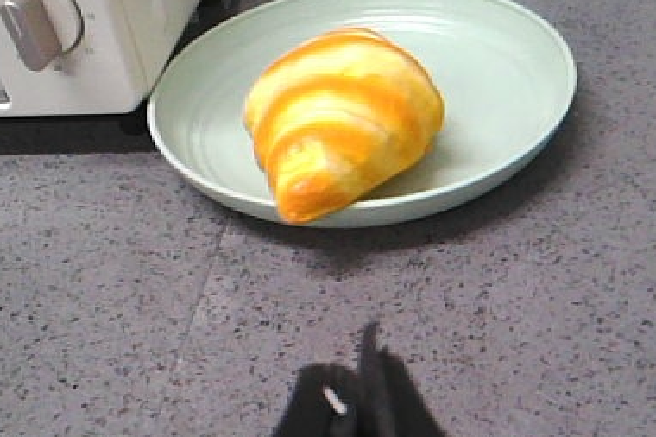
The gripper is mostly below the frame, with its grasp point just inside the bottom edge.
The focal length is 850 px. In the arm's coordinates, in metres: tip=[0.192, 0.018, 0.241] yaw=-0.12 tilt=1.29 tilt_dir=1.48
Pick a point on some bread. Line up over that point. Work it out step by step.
Bread: pixel (344, 123)
Where the gripper would land: below the image
Offset right in the image ≈ -0.010 m
Offset up in the image ≈ 0.194 m
Image right, in the arm's axes = (cos(yaw), sin(yaw)) = (cos(-0.12), sin(-0.12)) = (0.993, -0.120)
Image up, in the arm's axes = (-sin(yaw), cos(yaw)) = (0.120, 0.993)
Move = offset right × image right + offset up × image up = -0.010 × (0.993, -0.120) + 0.194 × (0.120, 0.993) = (0.013, 0.194) m
New position = tip + move = (0.192, 0.018) + (0.013, 0.194) = (0.205, 0.212) m
Distance to move = √(0.013² + 0.194²) = 0.194 m
Lined up before the move (within 0.02 m)? 0.194 ≥ 0.02, so no
